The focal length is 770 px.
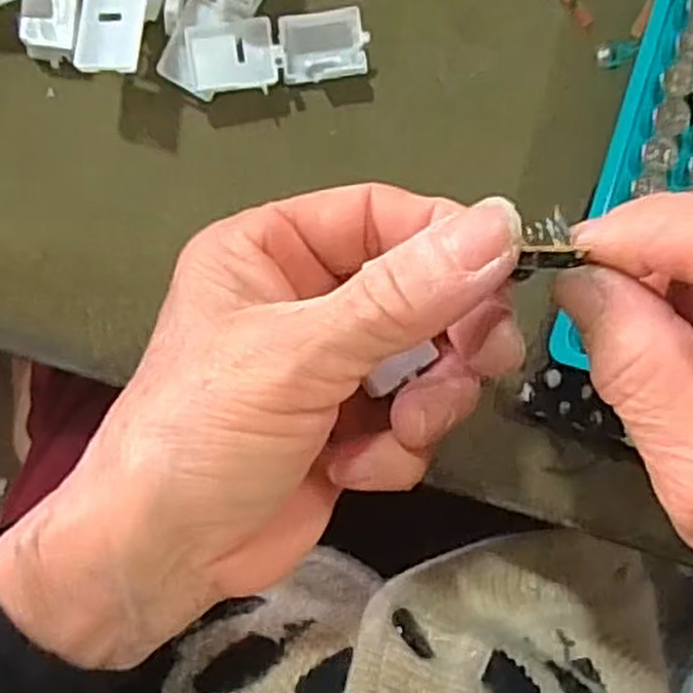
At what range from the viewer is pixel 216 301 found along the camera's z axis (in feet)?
0.601

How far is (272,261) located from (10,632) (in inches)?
4.55

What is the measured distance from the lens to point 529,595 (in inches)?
13.87

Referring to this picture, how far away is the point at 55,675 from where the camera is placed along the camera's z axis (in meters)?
0.189

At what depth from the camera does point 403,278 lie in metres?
0.169

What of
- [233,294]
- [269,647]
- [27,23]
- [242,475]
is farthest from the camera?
[269,647]

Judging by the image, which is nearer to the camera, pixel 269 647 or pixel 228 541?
pixel 228 541

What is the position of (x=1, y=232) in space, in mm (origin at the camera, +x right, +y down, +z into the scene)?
(-117, -38, 254)

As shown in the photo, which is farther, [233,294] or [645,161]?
[645,161]

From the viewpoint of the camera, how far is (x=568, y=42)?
0.278 metres

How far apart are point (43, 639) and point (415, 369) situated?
119 mm

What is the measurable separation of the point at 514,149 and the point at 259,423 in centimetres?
15.8

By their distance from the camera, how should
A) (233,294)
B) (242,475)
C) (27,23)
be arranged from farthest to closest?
(27,23)
(233,294)
(242,475)

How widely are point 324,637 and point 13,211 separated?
0.187m

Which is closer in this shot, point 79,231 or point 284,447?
point 284,447

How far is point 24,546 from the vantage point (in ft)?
0.583

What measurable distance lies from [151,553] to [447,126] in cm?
17.7

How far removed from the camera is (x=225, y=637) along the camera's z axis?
0.916 ft

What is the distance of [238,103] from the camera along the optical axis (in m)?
0.262

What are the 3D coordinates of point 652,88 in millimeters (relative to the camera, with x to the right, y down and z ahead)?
(94, -78, 266)

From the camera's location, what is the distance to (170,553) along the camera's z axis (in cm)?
17.1

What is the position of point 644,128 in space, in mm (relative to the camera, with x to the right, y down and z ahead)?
(92, -67, 266)
